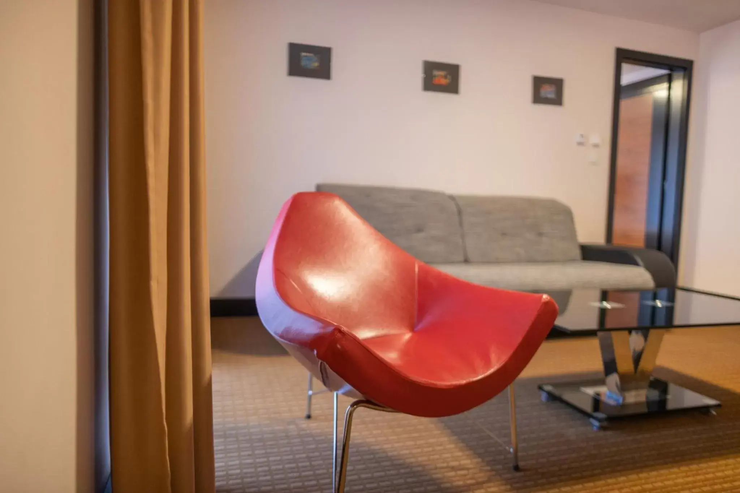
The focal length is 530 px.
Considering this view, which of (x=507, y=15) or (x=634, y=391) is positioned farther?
(x=507, y=15)

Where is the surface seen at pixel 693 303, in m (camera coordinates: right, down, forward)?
(1.41, 0.25, 2.29)

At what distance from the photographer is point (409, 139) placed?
3.88 metres

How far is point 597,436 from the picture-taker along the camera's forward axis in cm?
193

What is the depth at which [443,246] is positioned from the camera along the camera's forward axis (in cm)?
346

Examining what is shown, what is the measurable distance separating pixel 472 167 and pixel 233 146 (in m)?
1.79

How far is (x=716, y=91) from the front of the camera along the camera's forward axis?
4.62m

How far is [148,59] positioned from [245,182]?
2.51 meters

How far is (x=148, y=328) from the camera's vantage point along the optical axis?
1.12 m

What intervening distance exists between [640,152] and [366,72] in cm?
323

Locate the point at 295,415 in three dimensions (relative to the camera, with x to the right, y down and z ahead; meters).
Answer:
(-0.29, 0.66, 2.05)

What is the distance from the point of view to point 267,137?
11.7ft

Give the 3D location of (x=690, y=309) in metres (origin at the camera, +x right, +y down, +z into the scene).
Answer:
(1.31, 0.26, 2.14)

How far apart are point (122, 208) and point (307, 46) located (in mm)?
2817

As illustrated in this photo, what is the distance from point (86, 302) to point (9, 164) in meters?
0.38

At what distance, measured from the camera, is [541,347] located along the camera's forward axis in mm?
3189

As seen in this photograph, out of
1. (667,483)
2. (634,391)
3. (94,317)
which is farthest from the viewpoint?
(634,391)

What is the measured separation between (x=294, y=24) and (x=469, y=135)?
1.51 metres

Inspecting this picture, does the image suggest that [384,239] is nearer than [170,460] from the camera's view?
No

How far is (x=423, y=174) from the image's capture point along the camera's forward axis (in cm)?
394

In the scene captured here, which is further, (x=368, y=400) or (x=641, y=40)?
(x=641, y=40)

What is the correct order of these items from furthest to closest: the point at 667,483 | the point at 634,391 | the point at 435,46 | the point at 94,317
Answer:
the point at 435,46
the point at 634,391
the point at 667,483
the point at 94,317

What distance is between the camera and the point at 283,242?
5.54 ft
